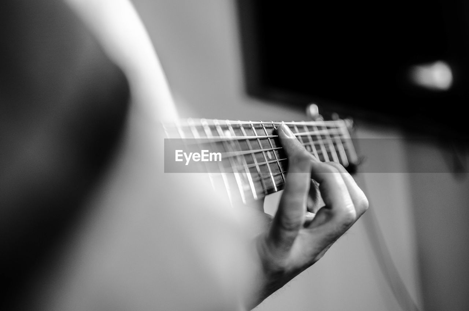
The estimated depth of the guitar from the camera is 303 mm.
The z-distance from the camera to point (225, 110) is 448 mm.
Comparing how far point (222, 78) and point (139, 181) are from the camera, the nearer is point (139, 181).
